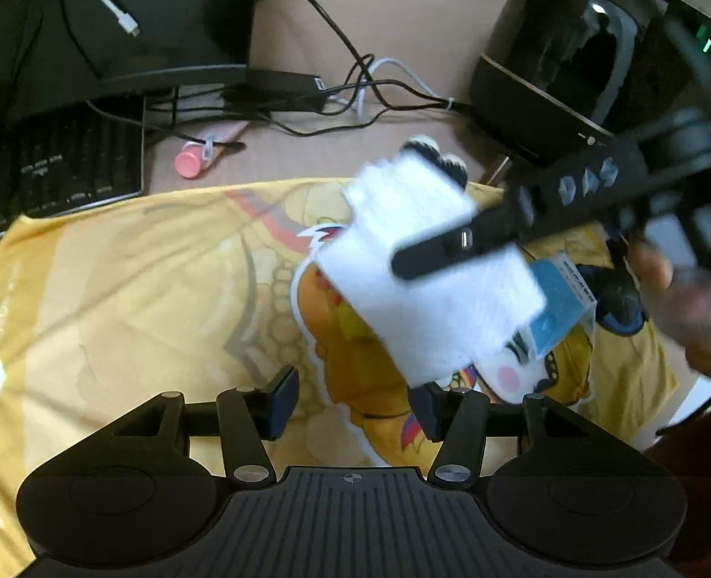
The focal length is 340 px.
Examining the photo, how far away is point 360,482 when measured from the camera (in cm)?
6.0

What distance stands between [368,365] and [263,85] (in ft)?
1.162

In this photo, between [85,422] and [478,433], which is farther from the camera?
[85,422]

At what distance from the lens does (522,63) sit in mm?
284

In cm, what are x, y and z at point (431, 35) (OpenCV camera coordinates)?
(11.2, -37.1, 39.5)

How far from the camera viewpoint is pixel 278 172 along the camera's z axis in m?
0.320

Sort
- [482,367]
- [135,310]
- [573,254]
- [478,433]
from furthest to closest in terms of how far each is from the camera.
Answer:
[573,254]
[482,367]
[135,310]
[478,433]

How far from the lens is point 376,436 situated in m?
0.189

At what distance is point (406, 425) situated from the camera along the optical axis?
196mm

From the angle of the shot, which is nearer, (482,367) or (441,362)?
(441,362)

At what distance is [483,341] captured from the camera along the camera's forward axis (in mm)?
160

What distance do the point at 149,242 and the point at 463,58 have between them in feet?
1.655

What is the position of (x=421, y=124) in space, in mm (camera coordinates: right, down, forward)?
(99, -245, 467)

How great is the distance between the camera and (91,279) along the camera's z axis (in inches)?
7.91

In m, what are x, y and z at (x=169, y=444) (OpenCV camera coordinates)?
(-0.043, 0.036, 0.065)

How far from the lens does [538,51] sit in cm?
26.4

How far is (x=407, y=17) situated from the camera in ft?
1.201

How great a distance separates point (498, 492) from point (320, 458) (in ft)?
0.466

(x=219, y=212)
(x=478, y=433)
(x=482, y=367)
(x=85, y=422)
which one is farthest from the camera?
(x=219, y=212)

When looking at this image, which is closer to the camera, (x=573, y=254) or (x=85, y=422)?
(x=85, y=422)

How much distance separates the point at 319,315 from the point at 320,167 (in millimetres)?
182

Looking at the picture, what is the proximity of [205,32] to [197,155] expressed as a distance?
115 mm

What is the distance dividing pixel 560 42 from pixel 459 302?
326 millimetres
